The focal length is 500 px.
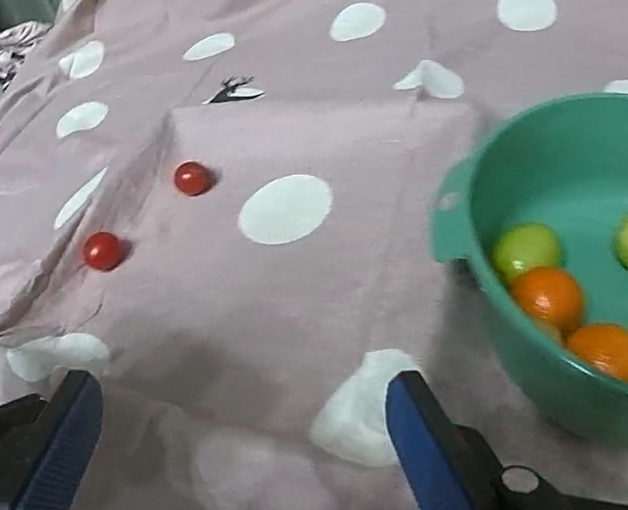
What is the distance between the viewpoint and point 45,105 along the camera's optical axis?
601 millimetres

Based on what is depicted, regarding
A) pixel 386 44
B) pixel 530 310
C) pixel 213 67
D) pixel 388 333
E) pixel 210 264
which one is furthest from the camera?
pixel 213 67

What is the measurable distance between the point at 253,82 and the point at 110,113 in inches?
6.98

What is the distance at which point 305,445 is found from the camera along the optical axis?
0.205m

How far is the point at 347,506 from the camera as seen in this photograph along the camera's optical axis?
0.185 meters

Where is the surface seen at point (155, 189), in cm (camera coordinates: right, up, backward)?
(-13.3, 5.6, -40.6)

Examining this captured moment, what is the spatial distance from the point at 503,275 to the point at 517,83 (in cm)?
24.7

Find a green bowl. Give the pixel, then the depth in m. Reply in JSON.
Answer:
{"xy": [608, 414], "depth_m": 0.158}

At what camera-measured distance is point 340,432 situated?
8.79 inches

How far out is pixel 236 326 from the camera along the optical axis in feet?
0.971

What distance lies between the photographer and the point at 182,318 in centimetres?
30.9

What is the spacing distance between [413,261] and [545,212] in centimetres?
9.8

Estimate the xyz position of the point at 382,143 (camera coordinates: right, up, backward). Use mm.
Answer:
(53, 84, -373)

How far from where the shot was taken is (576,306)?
8.53 inches

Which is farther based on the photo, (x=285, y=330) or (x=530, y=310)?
(x=285, y=330)

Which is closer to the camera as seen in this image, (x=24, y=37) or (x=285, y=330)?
(x=285, y=330)

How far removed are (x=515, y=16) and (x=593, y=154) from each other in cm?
29.4

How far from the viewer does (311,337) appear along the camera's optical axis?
27.9 centimetres
